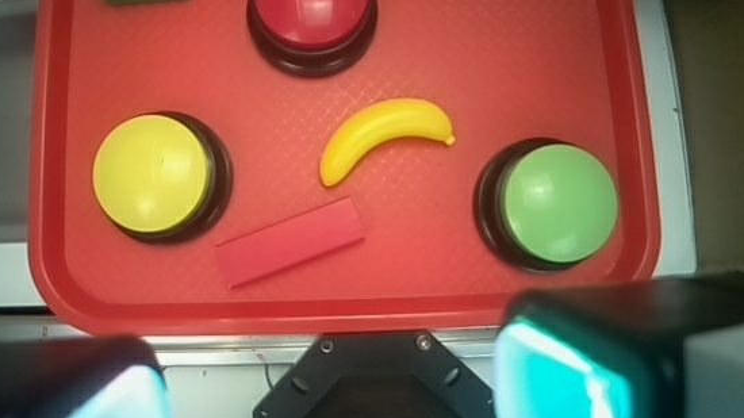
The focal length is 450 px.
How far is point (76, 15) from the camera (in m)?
0.294
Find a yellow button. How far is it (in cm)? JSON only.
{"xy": [150, 172], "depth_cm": 25.4}
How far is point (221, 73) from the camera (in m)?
0.293
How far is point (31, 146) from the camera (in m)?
0.274
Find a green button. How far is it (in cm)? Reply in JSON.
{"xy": [556, 203], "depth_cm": 25.7}
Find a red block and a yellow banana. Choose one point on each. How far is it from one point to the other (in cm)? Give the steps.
Red block: pixel (288, 241), depth ≈ 27.4 cm
Yellow banana: pixel (380, 134), depth ≈ 27.6 cm
Difference in the image plane ≈ 8.7 cm
Depth difference = 27.6 - 27.4 = 0.2 cm
Straight-line distance = sqrt(difference in the image plane^2 + depth difference^2) = sqrt(8.7^2 + 0.2^2) = 8.7 cm
